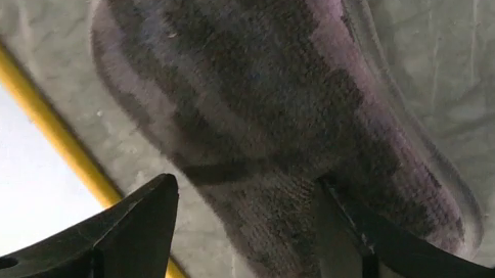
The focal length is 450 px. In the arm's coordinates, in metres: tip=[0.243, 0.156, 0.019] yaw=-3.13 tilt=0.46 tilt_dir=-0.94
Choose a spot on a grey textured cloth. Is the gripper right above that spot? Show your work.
Grey textured cloth: at (238, 78)
Where the gripper would land: (247, 183)
Gap right in the image ≈ -0.002 m
Gap up in the image ≈ 0.039 m
Image right, in the arm's axes = (cos(yaw), sin(yaw)) = (cos(-3.13), sin(-3.13)) = (-1.000, -0.012)
Image up, in the arm's axes = (-sin(yaw), cos(yaw)) = (0.012, -1.000)
Move = gap right × image right + gap up × image up = -0.002 × (-1.000, -0.012) + 0.039 × (0.012, -1.000) = (0.002, -0.039) m
New position = tip + move = (0.243, 0.156) + (0.002, -0.039) = (0.245, 0.117) m
Length of the move = √(0.002² + (-0.039)²) = 0.039 m
Lined up (within 0.02 m)? 0.039 ≥ 0.02, so no
